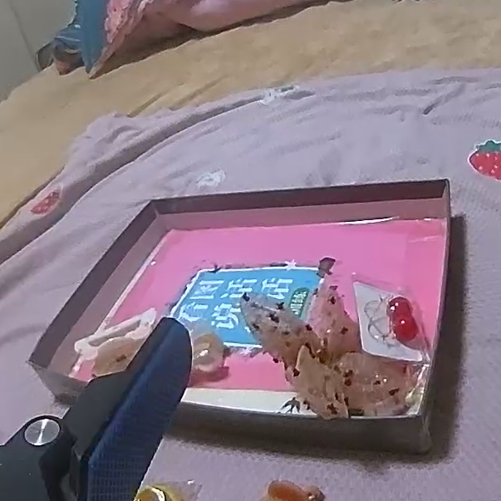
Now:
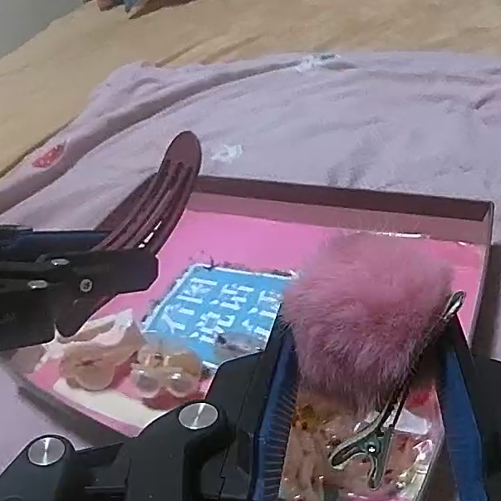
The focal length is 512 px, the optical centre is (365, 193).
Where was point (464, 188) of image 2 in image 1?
[422, 174]
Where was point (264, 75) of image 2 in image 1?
[232, 110]
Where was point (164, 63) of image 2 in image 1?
[135, 113]
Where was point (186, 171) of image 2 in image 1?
moved
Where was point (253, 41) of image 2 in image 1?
[215, 85]
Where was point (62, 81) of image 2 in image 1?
[37, 141]
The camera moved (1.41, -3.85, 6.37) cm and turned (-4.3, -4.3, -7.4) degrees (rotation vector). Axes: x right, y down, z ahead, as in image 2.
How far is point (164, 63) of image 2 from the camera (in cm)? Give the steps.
Match in image 1: (135, 113)
Lens distortion: too large to triangulate
Depth ≈ 82.5 cm
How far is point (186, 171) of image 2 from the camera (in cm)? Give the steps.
Match in image 1: it moved, so can't triangulate
Depth ≈ 22.0 cm
